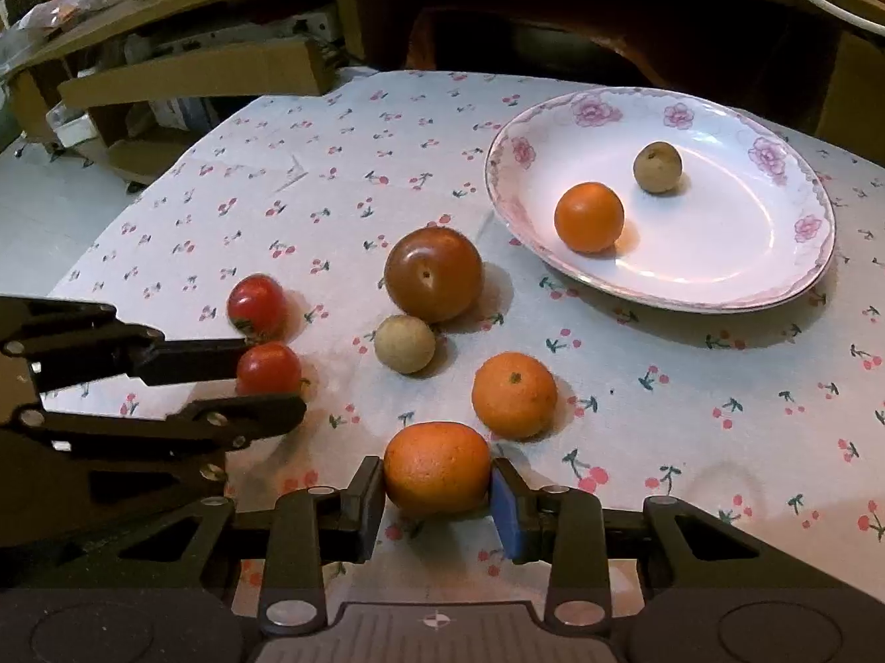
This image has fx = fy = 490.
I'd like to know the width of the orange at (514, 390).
Close to 3.1 cm.

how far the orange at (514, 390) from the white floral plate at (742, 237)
Roughly 15.4 cm.

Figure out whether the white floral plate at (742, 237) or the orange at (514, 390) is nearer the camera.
Looks like the orange.

